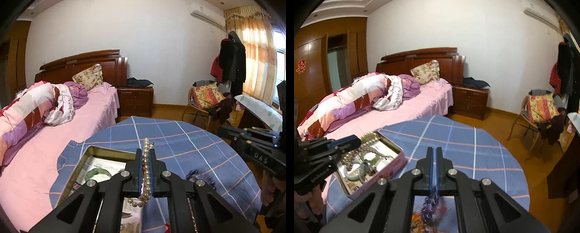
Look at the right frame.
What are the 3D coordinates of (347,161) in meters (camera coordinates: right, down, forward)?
(-0.150, 0.068, 0.137)

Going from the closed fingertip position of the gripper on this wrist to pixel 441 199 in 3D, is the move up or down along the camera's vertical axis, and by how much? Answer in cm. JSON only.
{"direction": "down", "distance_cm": 13.5}

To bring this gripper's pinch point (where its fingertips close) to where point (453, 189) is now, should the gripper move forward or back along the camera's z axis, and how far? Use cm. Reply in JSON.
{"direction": "back", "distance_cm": 6.6}

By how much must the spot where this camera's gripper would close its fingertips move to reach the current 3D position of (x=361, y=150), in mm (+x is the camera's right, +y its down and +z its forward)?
(-131, 13, 32)

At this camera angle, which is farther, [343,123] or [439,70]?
[439,70]

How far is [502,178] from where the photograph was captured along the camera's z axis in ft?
0.72

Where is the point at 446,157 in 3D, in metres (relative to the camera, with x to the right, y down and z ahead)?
(0.040, 0.101, 0.309)

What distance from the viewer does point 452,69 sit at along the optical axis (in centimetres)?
155.4

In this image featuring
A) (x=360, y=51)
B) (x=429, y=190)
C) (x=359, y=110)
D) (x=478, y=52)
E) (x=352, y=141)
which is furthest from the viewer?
(x=360, y=51)

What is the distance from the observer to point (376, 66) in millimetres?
2205

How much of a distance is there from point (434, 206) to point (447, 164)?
17.5cm

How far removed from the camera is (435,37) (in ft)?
5.14

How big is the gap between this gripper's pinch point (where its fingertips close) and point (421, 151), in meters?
0.21

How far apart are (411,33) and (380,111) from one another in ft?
6.10

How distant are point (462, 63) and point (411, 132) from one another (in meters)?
1.52

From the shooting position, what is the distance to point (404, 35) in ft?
5.66

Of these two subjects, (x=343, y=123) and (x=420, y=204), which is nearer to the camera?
(x=420, y=204)

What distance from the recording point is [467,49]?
4.902 feet

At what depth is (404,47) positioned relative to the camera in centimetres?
187.9

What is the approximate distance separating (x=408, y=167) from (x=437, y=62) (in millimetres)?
1685

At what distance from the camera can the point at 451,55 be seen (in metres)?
1.53

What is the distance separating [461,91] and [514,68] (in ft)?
3.51

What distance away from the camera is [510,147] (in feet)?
3.52

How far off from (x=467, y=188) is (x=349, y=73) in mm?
3262

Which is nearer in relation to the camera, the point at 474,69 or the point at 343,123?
the point at 343,123

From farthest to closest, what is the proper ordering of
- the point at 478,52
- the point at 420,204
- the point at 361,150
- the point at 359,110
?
the point at 478,52 > the point at 359,110 > the point at 420,204 > the point at 361,150

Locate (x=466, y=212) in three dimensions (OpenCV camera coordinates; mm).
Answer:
(17, 45, 40)
